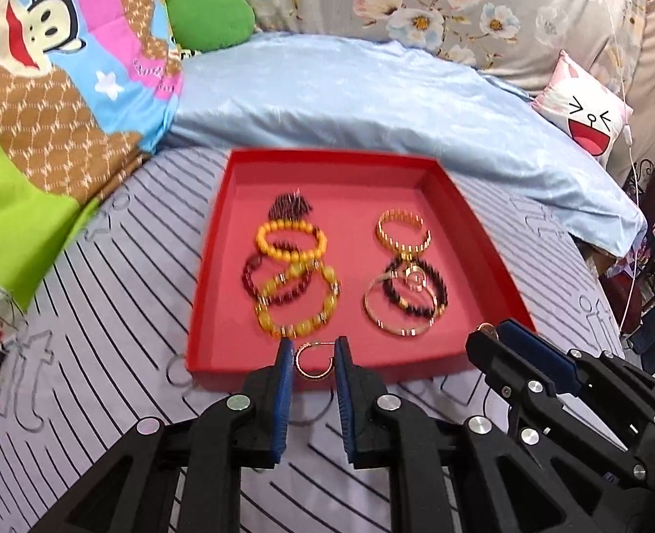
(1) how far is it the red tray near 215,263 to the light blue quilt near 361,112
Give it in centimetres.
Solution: 35.0 cm
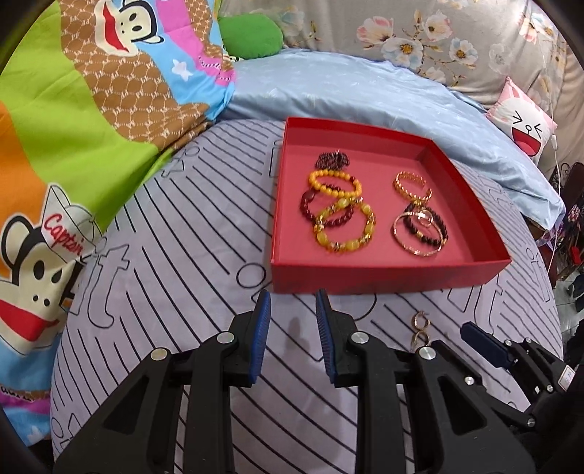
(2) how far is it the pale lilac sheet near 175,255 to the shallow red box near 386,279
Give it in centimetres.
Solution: 18.9 cm
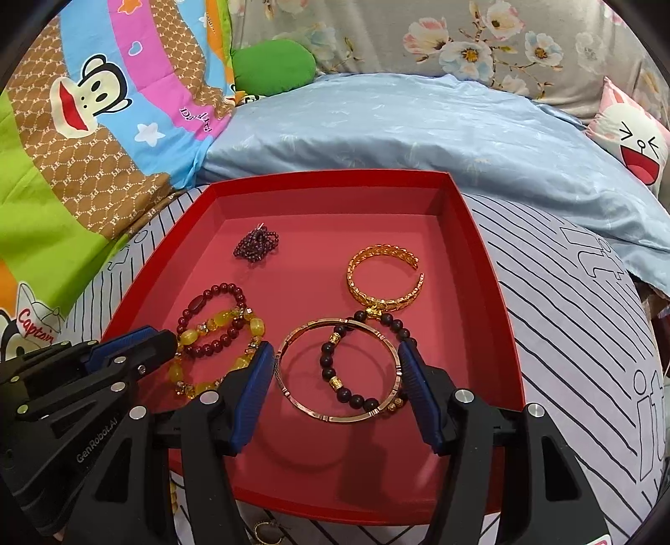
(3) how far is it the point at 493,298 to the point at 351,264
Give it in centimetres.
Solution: 10.5 cm
